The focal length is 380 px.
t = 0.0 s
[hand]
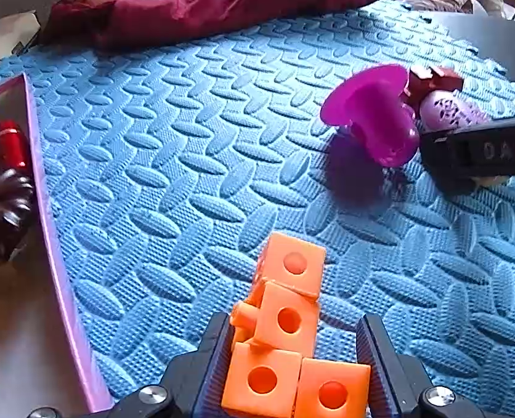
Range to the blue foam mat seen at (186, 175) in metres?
That's 0.201 metres.
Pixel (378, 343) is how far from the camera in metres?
Around 0.096 metres.
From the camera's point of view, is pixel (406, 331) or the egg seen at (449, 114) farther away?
I'd go with the egg seen at (449, 114).
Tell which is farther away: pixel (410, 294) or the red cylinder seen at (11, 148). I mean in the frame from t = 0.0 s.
I'd go with the red cylinder seen at (11, 148).
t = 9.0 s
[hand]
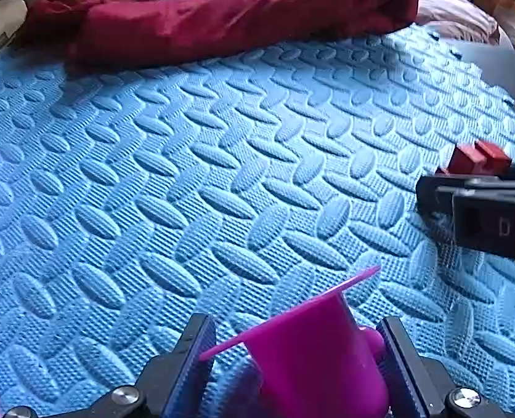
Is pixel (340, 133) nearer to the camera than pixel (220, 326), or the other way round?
Pixel (220, 326) is closer.
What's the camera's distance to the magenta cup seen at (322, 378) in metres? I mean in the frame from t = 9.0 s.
About 0.089 metres.
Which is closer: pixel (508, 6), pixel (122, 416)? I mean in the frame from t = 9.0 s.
Pixel (122, 416) is in front.
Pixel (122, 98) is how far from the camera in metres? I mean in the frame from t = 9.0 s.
About 0.240 metres.
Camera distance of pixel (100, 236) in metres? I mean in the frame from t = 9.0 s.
0.164 metres, roughly.
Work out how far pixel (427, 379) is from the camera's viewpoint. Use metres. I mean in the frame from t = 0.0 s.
Estimated at 0.079 metres.
